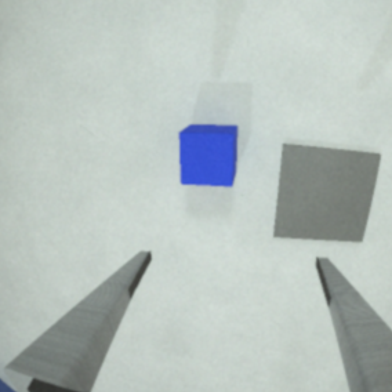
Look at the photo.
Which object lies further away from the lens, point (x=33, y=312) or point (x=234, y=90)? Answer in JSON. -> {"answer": "point (x=33, y=312)"}
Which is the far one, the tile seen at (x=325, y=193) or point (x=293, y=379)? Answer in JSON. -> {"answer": "point (x=293, y=379)"}
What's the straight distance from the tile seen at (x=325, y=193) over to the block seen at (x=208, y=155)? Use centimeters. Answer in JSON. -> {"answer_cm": 10.8}
